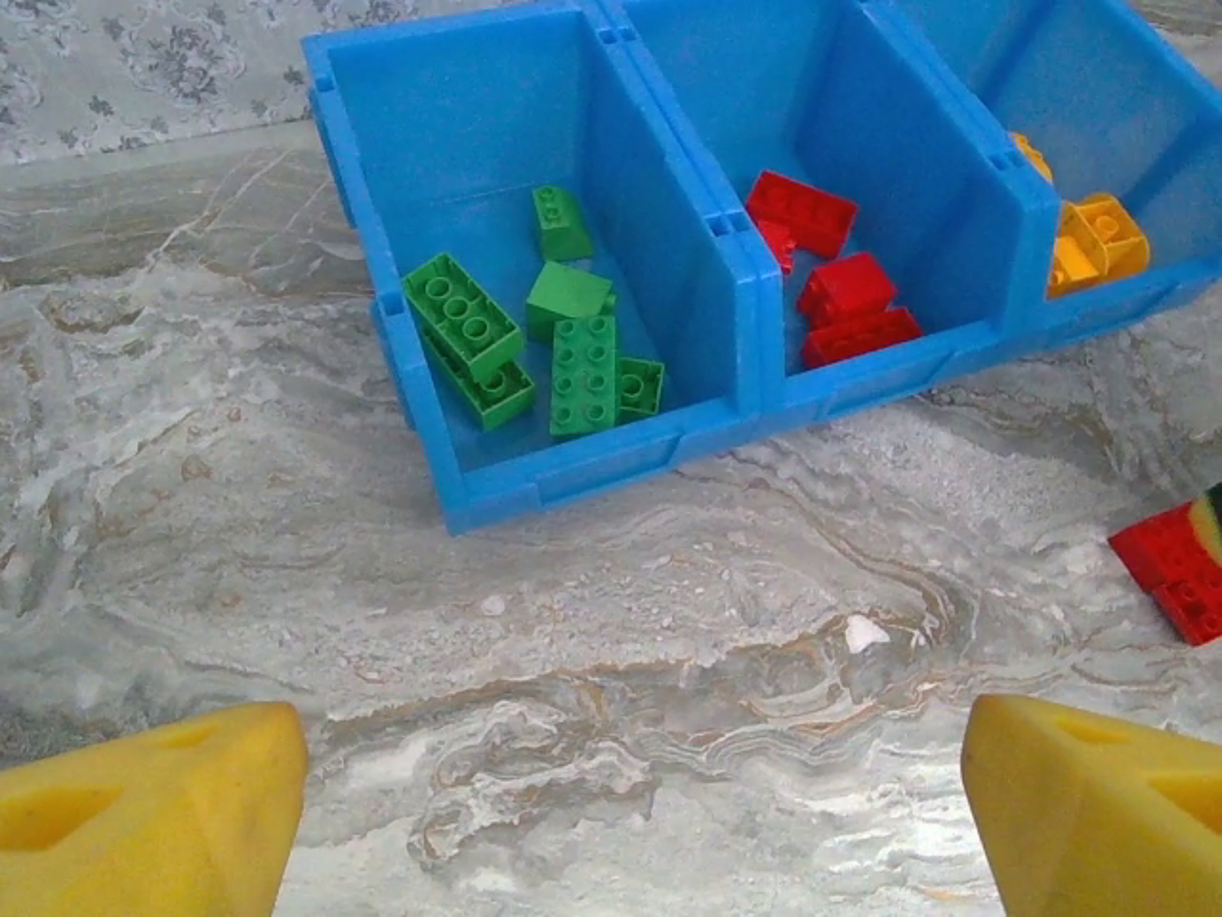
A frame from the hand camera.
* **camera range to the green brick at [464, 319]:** 0.371 m
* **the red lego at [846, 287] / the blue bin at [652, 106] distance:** 0.147 m
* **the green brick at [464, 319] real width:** 0.035 m
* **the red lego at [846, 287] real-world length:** 0.052 m
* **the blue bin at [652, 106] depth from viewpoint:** 0.357 m
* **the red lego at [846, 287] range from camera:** 0.419 m
